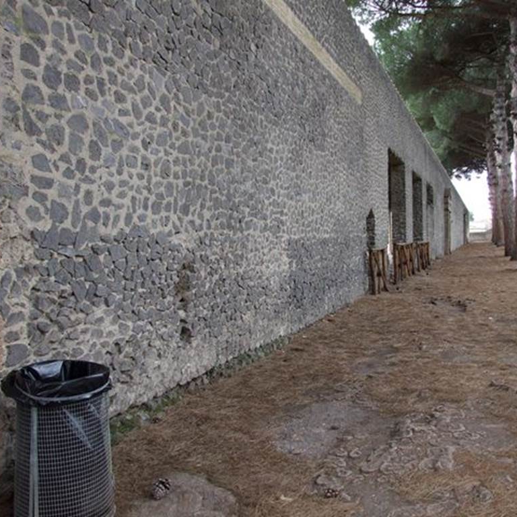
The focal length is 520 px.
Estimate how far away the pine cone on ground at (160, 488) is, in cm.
272.5
